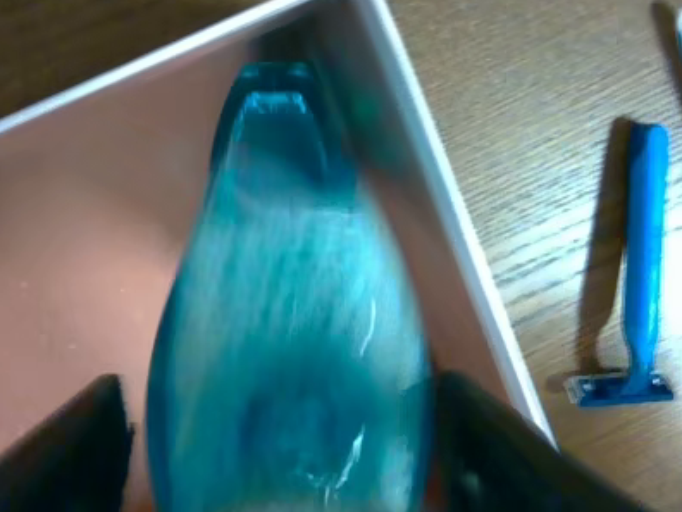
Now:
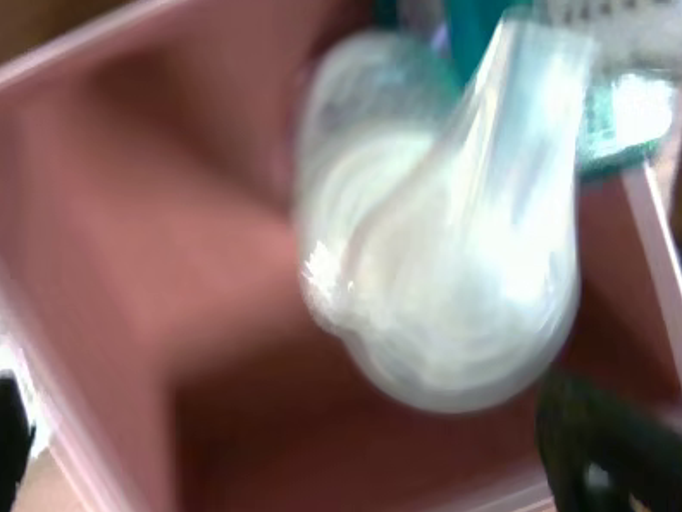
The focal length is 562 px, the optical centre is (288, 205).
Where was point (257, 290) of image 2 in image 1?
hidden
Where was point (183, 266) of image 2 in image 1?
[19, 418]
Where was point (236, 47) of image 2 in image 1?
[70, 165]
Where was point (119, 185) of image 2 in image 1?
out of view
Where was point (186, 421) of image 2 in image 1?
out of view
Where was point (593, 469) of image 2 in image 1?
on the gripper
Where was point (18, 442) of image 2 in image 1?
on the gripper
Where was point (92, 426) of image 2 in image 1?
out of view
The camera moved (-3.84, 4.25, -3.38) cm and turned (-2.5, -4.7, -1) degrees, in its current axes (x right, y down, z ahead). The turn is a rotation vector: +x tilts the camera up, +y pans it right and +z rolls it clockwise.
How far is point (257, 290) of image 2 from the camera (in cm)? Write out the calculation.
Same point in image 1: hidden, so can't triangulate
Depth by eye ≈ 26.0 cm
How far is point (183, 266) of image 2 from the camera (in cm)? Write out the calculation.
Same point in image 1: (19, 418)
Lens distortion: small
With the camera's turn undone = (19, 418) rotated by (2.5, 4.7, 1) degrees = (74, 380)
Disparity in y = 380 − 266 = 114 px
Pixels from centre = 380 − 205 = 175 px
Depth = (focal length × move down − pixels from centre × move ahead) / disparity = (562 × 4.25 − 175 × (-3.38)) / 114 = (2388.5 − (-591.5)) / 114 = 2980 / 114 = 26.1 cm
